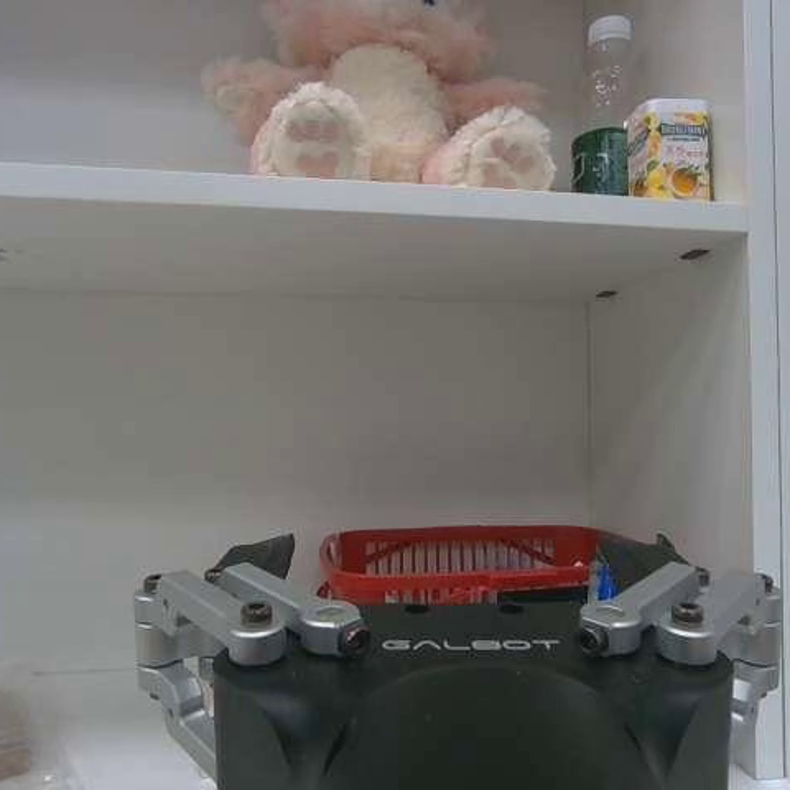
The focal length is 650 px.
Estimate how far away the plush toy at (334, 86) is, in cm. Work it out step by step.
Actual size ≈ 24.7 cm
Endpoints: (204, 80), (538, 97)
Size in the image = √((538 − 204)² + (97 − 80)²) = 334 px
Distance from the camera = focal length × actual size / size in the image = 650 × 24.7 / 334 = 48.1 cm
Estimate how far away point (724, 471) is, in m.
0.41
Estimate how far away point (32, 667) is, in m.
0.53
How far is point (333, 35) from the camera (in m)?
0.48
